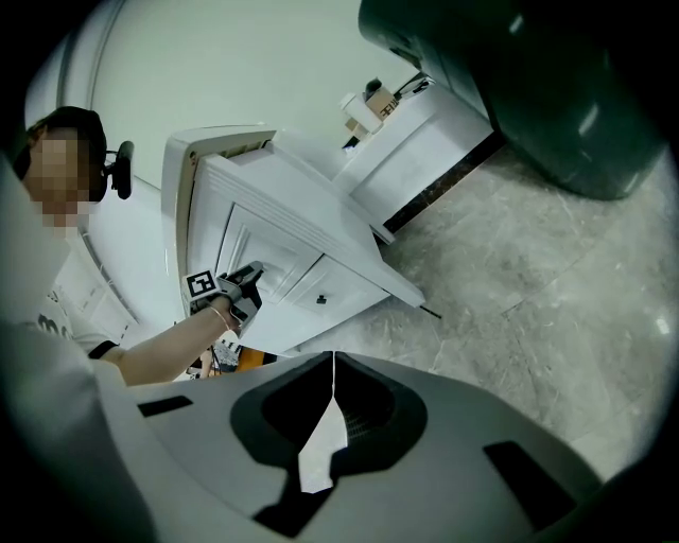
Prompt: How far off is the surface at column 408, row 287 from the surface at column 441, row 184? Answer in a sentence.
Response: It comes to 540 millimetres.

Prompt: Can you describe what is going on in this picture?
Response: A person using a hand-held gripper with a square marker on it is reaching toward a piece of white furniture with panelled fronts. The view is tilted, with a grey stone-look floor on the right and a pale wall behind. Part of another gripper fills the bottom of the view.

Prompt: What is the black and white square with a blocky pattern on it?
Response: It is a printed marker attached to the hand-held gripper.

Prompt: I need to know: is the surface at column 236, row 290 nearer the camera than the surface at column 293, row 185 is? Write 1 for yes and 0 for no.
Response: 1

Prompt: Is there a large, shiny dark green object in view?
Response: Yes, at the top right.

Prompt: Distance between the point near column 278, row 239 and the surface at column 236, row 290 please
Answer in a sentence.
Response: That's roughly 137 millimetres.

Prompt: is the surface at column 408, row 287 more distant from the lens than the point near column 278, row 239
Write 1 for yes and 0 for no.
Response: 1

